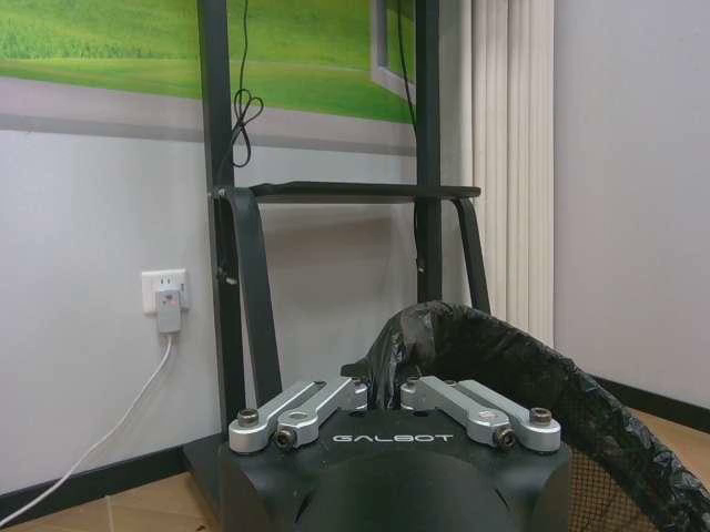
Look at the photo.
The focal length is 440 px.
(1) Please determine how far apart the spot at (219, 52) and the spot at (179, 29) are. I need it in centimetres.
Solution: 17.0 centimetres
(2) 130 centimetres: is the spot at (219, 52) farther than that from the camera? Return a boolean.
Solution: false
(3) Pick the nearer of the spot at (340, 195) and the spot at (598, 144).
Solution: the spot at (340, 195)
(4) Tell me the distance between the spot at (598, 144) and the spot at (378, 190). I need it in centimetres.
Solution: 80.1 centimetres
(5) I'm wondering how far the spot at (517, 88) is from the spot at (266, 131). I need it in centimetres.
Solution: 69.9 centimetres
